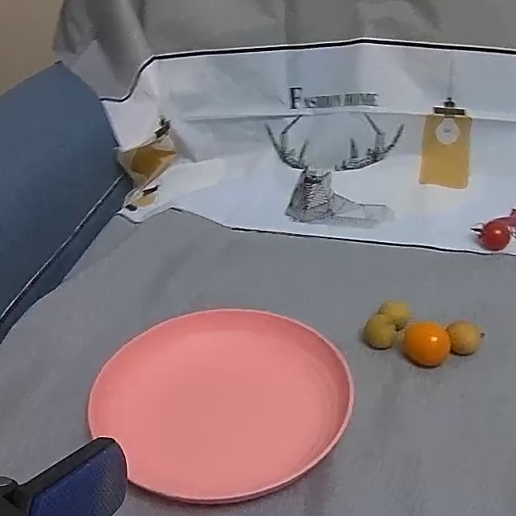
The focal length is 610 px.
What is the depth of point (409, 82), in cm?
72.3
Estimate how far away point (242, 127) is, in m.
0.790
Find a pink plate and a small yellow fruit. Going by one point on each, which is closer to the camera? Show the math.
Pink plate: at (219, 406), depth ≈ 45.9 cm
Small yellow fruit: at (463, 333), depth ≈ 50.5 cm
Depths: 45.9 < 50.5
Answer: pink plate
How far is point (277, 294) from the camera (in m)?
0.586
